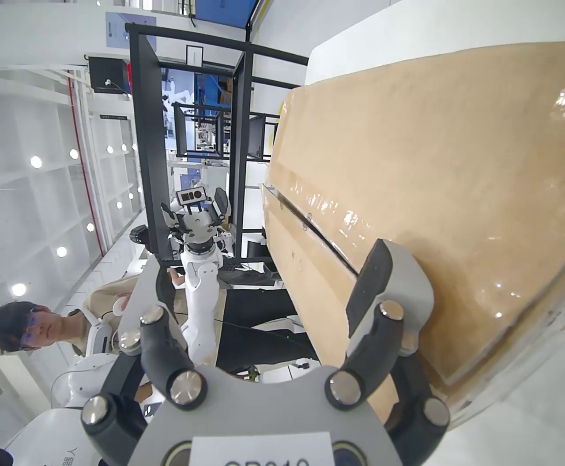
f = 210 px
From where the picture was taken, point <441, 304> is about 3.6 in away.
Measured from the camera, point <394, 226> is 4.6 in away.
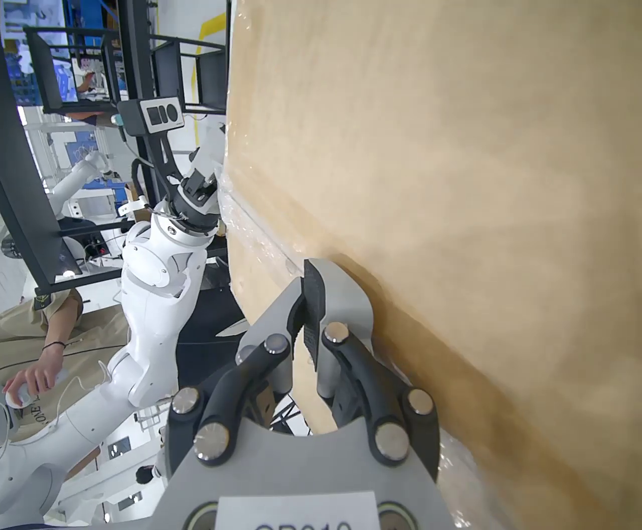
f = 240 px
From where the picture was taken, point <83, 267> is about 48.3 in away.
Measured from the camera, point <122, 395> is 16.7 in away.
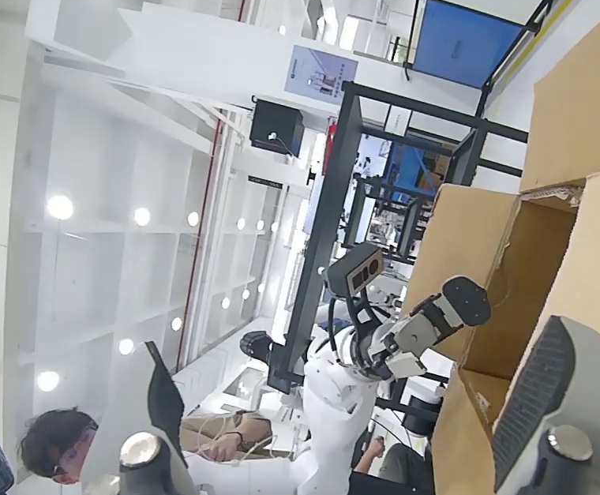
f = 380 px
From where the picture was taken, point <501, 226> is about 17.6 in away.
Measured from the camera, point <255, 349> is 78.2 in away.
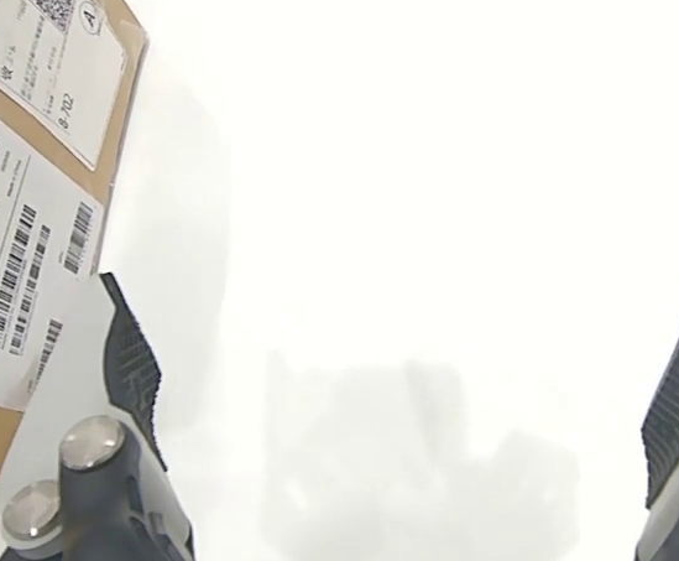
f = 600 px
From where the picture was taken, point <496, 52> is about 11.4 in away.
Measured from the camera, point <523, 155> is 10.6 in away.
